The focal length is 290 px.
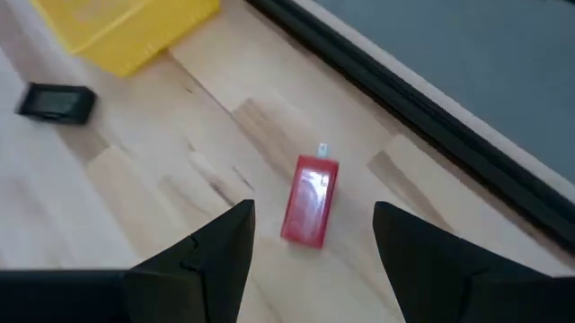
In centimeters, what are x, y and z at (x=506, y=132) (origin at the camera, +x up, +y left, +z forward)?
(2.5, -17.6, 23.2)

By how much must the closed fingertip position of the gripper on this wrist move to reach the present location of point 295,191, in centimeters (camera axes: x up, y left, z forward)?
(0.0, 0.5, 8.0)

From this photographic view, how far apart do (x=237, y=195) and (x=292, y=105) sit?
9.3cm

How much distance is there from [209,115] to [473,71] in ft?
0.783

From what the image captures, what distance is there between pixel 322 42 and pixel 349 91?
0.052 m

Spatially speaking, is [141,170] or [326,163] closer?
[326,163]

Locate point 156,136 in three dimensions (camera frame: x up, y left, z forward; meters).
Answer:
(0.024, 0.119, 0.265)

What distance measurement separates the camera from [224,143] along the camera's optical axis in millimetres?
256

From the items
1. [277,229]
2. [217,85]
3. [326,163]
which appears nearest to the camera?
[326,163]

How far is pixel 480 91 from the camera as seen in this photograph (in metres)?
0.248

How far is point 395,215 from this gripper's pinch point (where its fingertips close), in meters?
0.030

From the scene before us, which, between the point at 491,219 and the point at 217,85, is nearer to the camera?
the point at 491,219

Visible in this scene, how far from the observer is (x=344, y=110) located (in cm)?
25.4

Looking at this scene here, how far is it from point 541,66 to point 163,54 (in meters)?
0.349

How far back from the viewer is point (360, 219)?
222mm

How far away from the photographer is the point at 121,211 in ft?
0.803

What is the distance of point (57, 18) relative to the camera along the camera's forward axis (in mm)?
261

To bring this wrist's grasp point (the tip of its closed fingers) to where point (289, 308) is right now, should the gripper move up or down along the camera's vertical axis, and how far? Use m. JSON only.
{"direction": "down", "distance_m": 0.085}

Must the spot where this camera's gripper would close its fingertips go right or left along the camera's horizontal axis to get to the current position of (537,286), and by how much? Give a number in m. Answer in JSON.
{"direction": "right", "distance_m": 0.028}

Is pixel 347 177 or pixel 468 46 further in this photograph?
pixel 468 46

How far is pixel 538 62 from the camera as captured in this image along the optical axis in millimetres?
251

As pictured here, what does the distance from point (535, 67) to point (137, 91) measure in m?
0.363

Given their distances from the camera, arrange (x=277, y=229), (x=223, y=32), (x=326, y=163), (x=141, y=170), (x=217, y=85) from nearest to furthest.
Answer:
(x=326, y=163) → (x=277, y=229) → (x=141, y=170) → (x=217, y=85) → (x=223, y=32)

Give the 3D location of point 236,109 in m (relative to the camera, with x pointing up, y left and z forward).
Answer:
(0.049, 0.046, 0.266)

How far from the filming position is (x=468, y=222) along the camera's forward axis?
21.3cm

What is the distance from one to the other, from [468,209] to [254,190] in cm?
16.4

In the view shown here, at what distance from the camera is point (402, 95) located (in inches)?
9.33
